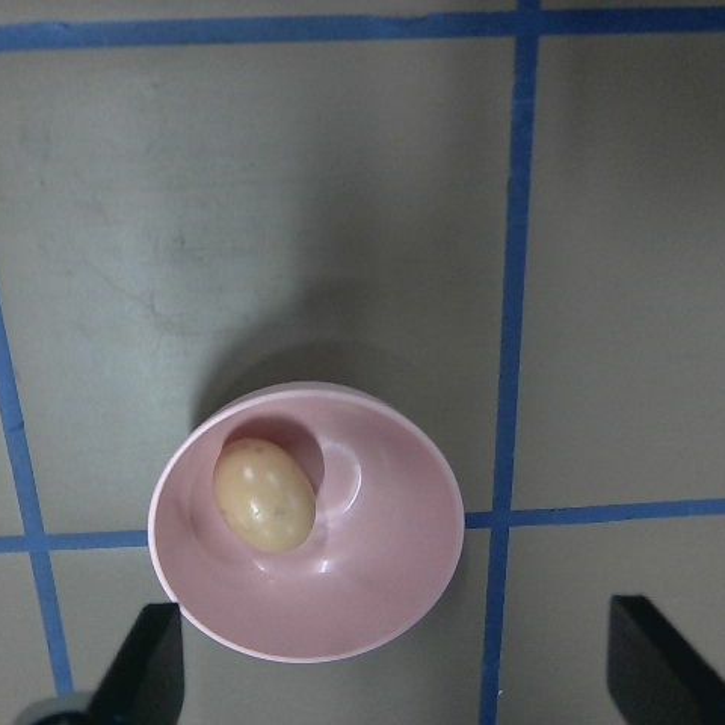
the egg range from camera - 31.9 centimetres
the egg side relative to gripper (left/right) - left
